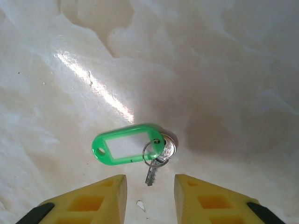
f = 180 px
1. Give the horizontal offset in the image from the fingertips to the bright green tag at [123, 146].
Something like 1.7 centimetres left.
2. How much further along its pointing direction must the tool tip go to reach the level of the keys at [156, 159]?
It's 2.1 centimetres.
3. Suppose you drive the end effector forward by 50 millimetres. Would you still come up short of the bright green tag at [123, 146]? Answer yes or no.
No.
